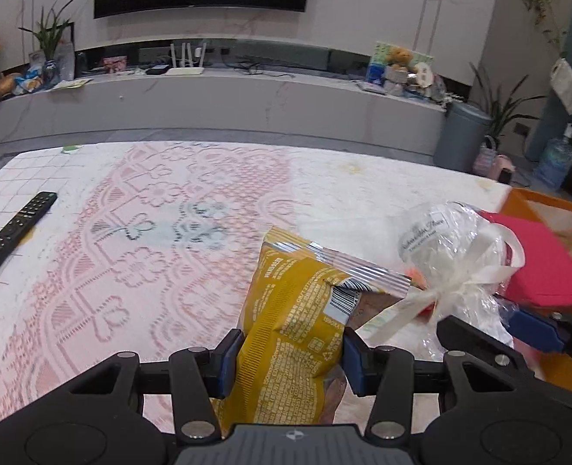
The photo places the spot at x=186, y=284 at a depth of twenty-nine centimetres.
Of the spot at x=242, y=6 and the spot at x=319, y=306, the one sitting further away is the spot at x=242, y=6.
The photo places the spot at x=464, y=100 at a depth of one hundred sixty-seven centimetres.
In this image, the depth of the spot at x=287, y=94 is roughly one hundred forty-nine centimetres.
